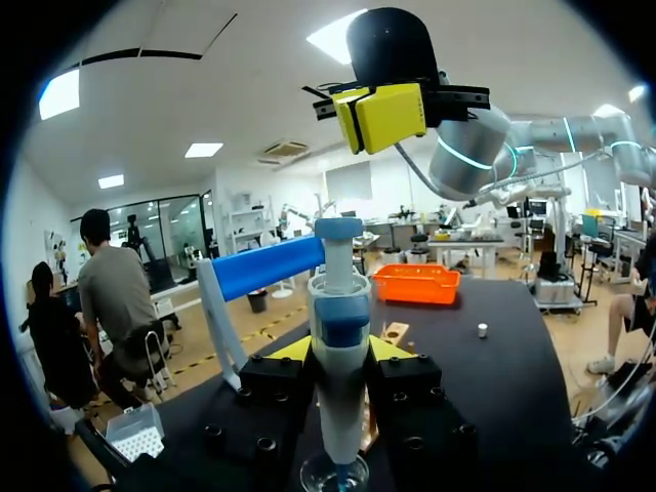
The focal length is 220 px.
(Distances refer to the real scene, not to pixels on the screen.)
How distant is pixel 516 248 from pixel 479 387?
539.3 cm

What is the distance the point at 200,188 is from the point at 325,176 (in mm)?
3814

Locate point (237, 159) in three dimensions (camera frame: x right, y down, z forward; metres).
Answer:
(-2.131, -2.050, 3.909)

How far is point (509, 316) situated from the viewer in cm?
45.3

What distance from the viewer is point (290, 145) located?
12.269 feet

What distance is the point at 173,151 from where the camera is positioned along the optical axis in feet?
8.176

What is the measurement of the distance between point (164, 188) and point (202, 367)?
4.964m

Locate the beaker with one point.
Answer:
(334, 476)

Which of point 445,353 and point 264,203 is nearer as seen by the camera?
point 445,353

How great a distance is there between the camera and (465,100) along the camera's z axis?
0.372 feet

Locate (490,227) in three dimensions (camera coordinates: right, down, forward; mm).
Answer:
(1530, -297, 1794)

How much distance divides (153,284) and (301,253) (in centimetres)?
171.8

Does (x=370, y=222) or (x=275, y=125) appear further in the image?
(x=370, y=222)

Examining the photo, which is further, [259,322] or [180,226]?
[180,226]

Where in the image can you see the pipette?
(338, 338)

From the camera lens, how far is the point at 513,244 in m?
3.815

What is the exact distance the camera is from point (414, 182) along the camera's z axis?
5.052 metres

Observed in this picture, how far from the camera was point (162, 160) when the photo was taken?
2.625 metres

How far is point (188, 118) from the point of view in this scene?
1807 mm

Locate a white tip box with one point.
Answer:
[133, 432]
